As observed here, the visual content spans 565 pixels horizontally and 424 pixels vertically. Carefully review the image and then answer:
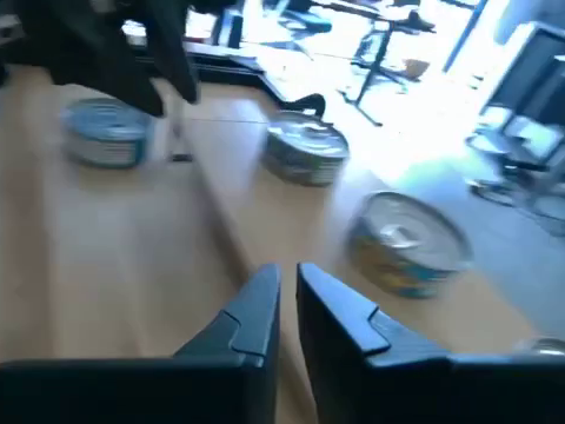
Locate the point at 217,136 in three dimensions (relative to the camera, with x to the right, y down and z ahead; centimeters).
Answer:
(-6.6, -7.6, 38.3)

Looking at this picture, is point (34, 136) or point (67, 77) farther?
point (34, 136)

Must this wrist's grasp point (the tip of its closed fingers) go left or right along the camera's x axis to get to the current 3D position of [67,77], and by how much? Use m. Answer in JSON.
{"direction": "left", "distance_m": 0.117}

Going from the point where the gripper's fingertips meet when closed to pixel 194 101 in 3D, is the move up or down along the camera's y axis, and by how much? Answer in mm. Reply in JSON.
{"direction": "up", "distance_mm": 73}

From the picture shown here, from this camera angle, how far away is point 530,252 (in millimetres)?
2365

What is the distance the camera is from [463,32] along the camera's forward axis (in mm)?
3555

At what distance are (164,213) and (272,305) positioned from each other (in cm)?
28.1

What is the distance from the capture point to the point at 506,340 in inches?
11.16

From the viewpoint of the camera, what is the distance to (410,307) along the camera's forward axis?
0.279 meters

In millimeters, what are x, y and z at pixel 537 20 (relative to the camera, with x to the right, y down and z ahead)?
(1932, -1457, 3036)

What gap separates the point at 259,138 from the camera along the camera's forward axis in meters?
0.408

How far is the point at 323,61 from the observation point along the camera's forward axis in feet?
11.541

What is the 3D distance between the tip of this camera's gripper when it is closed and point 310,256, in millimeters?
180

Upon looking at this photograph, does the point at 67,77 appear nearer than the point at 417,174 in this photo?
Yes

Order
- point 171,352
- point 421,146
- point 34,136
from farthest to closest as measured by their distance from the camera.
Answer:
point 421,146 → point 34,136 → point 171,352

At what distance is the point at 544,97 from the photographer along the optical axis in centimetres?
298.0

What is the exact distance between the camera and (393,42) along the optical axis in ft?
11.700

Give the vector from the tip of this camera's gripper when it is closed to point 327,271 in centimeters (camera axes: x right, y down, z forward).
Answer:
(2.9, 2.4, 17.2)

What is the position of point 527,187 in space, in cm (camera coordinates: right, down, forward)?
(192.5, -19.0, 313.5)

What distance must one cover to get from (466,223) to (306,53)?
211.9 centimetres

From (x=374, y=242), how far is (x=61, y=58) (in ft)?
0.729

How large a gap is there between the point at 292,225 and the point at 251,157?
3.84 inches

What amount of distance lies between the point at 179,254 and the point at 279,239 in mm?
84

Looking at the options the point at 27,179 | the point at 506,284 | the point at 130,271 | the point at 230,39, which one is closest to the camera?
the point at 130,271

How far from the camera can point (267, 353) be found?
0.201 feet

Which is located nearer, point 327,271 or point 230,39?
point 327,271

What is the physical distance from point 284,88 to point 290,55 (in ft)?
9.870
